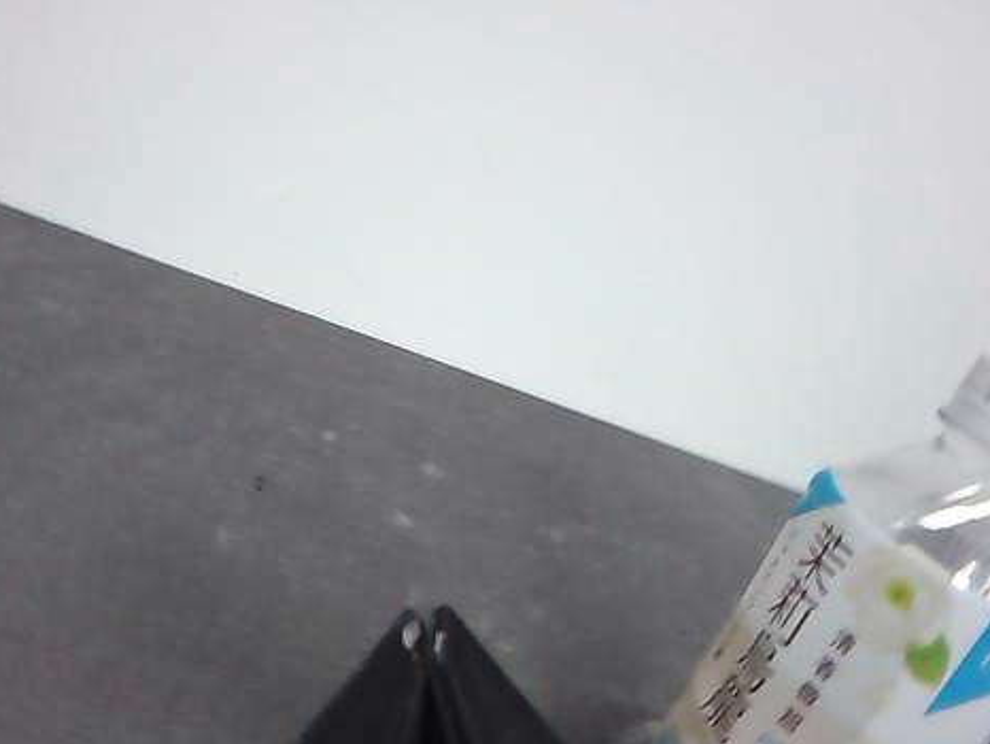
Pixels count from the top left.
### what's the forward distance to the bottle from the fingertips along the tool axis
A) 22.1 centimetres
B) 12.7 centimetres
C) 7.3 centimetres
C) 7.3 centimetres

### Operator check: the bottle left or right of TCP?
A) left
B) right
B) right

